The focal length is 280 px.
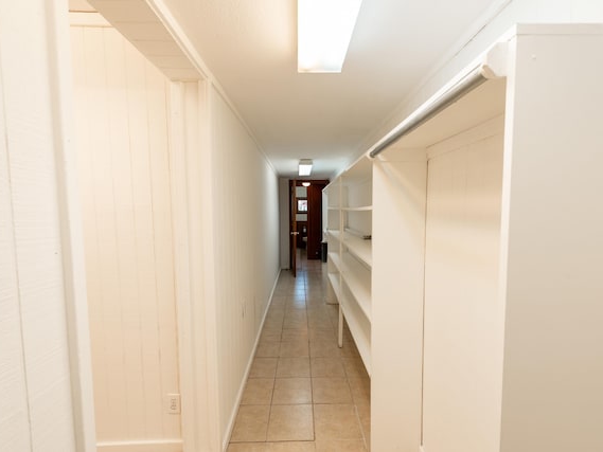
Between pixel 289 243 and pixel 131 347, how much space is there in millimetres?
5639

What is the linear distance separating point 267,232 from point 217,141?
2.83m

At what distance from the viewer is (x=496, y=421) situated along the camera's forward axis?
601 mm

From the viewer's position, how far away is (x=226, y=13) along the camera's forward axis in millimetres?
1141

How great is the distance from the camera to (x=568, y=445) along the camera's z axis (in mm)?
577

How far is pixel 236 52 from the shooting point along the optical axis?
4.68 feet

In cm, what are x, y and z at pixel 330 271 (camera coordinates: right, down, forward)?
(48, 76, 471)

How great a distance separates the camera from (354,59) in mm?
1493

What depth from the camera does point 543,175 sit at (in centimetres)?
55

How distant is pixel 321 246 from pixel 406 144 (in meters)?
6.80

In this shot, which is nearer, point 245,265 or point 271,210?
point 245,265

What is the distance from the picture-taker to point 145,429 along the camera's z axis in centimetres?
179

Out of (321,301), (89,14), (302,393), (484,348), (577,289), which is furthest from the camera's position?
(321,301)

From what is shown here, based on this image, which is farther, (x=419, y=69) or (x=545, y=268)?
(x=419, y=69)

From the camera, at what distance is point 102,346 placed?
176cm

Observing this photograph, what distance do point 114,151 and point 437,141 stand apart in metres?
1.78

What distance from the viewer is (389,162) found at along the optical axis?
1.57 m

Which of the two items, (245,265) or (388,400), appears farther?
(245,265)

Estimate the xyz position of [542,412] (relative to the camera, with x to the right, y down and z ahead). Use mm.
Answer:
(499, 386, 578)

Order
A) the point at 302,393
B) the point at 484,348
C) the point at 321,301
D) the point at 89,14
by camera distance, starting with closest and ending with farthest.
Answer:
the point at 484,348, the point at 89,14, the point at 302,393, the point at 321,301

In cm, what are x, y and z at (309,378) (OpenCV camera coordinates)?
(8, 140, 261)

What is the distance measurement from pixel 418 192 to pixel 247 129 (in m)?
1.87

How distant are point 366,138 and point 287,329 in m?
2.53
